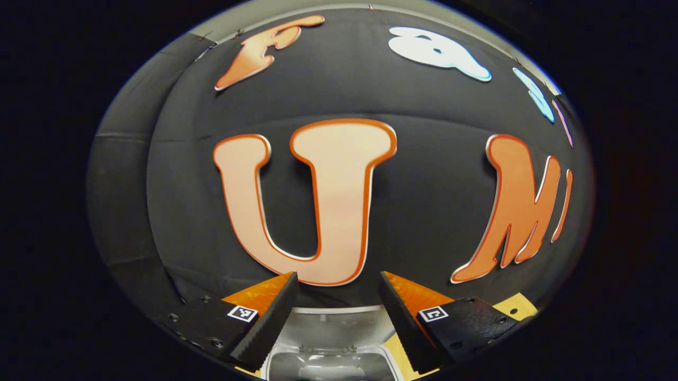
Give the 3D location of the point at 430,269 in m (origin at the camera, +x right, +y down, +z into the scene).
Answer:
(0.154, 0.147, 0.229)

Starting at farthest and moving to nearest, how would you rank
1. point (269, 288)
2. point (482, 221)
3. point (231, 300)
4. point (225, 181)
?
point (225, 181) → point (482, 221) → point (269, 288) → point (231, 300)

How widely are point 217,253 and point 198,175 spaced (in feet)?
0.699

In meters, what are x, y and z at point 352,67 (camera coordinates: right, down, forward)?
(0.023, -0.247, 0.216)

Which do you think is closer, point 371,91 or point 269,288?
point 269,288

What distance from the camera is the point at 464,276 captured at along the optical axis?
21.8cm

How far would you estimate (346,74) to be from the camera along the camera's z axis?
219 mm

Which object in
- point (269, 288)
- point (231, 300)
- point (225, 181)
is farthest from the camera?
point (225, 181)

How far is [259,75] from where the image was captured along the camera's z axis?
0.247 meters

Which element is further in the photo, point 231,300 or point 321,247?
point 321,247

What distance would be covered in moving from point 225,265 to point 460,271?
50.4 cm

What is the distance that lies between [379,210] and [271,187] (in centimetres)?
17.3

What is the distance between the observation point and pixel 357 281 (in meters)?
0.258

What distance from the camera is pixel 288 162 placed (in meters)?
0.249

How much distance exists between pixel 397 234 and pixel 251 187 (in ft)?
0.826

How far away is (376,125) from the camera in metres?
0.186

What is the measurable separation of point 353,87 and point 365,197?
0.646 ft

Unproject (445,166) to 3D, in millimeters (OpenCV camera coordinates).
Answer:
(149, -42, 201)

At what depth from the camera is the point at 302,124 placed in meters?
0.239

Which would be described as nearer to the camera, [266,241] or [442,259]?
[442,259]

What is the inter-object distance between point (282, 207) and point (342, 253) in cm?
12.6

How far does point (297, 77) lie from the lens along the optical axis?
234mm

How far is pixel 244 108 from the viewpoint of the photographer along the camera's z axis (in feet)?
0.842
